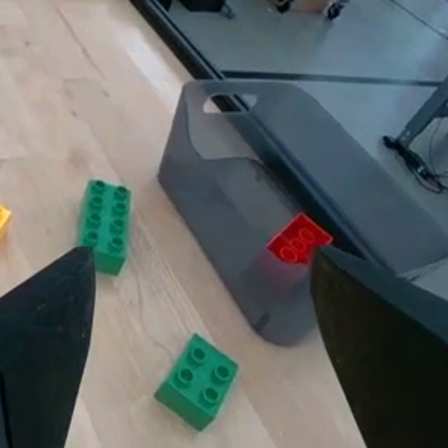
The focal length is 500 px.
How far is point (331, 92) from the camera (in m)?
2.756
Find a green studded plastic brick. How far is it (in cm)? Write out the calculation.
Position in the image: (192, 390)
Edges: (178, 415), (219, 352)
Size in the image = sqrt((219 - 178)^2 + (415 - 352)^2) = 75 px
Physical size ≈ 4.0 cm
Depth = focal length * physical size / size in the image = 500 * 4.0 / 75 = 26.7 cm
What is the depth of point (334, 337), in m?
0.094
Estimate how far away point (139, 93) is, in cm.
48.7
